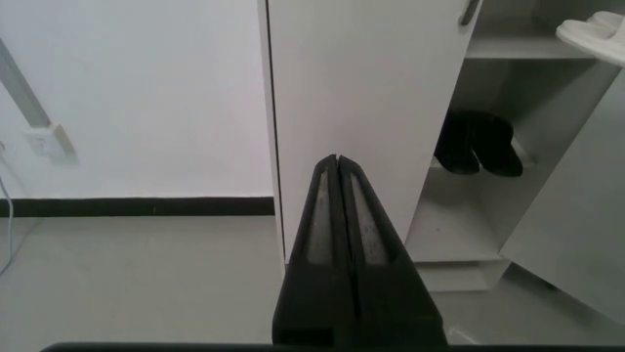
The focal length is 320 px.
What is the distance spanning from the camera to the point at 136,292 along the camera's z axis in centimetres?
76.6

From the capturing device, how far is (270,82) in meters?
0.39

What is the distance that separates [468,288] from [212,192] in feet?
2.30

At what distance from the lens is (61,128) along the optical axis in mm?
753

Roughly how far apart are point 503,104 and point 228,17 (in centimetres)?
60.3

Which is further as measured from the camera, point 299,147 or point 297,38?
point 299,147

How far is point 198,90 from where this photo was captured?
70.0cm

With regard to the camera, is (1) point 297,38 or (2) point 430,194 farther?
(2) point 430,194

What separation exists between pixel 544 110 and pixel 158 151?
0.83 meters

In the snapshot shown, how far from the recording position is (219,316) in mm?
727

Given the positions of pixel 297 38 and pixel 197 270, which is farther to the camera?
pixel 197 270

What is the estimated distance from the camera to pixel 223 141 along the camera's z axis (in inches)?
30.82

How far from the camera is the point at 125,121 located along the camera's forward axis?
74.5 centimetres

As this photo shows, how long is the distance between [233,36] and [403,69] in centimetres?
38.1

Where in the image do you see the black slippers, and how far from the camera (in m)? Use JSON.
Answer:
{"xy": [479, 145], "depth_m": 0.614}

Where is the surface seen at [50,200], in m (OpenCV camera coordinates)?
(-0.723, 0.056, 0.892)

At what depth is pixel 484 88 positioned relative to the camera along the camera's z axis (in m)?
0.71

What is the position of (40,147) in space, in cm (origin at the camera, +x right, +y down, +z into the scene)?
(-64.3, -8.0, 76.5)
